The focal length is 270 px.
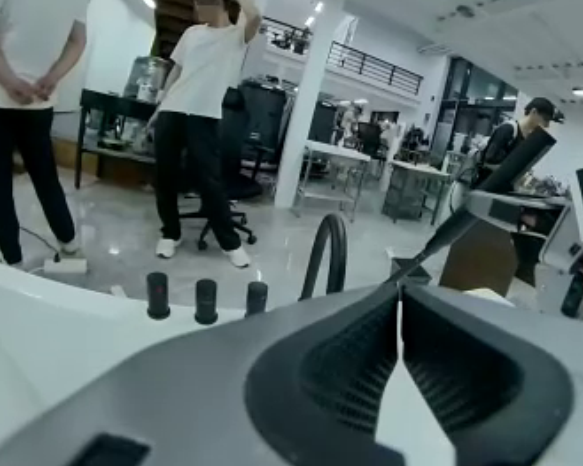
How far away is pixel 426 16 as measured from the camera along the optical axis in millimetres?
2436

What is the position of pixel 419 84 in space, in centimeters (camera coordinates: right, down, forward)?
(252.1, -307.5, 453.5)

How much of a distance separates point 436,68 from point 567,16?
10.666 feet

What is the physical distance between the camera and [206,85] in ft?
4.842

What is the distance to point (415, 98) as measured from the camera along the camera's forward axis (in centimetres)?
465.8

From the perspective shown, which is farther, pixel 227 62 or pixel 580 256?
pixel 227 62

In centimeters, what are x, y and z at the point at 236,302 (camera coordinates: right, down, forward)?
(-31.3, 38.8, 163.1)

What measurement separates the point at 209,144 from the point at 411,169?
2.505 m

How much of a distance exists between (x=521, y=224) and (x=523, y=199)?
0.081 ft

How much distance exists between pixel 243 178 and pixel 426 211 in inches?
113.93

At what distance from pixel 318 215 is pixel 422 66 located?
13.270 ft

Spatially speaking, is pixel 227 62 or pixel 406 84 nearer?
pixel 227 62

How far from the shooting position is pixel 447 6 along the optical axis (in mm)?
2037

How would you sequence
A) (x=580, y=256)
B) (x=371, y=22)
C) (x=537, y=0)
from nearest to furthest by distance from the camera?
(x=580, y=256), (x=537, y=0), (x=371, y=22)

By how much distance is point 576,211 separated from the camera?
12.9 centimetres

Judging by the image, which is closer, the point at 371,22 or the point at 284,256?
the point at 284,256

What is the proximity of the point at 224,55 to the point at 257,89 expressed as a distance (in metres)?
1.615

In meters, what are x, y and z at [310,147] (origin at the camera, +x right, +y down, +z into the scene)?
(0.180, -0.908, 2.856)

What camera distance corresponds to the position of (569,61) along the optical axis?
5.852 feet

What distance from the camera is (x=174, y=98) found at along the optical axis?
1504 millimetres

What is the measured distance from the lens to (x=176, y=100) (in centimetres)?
150.3

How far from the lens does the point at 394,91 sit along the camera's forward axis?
475.5 cm

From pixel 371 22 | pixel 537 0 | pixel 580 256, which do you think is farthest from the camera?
pixel 371 22
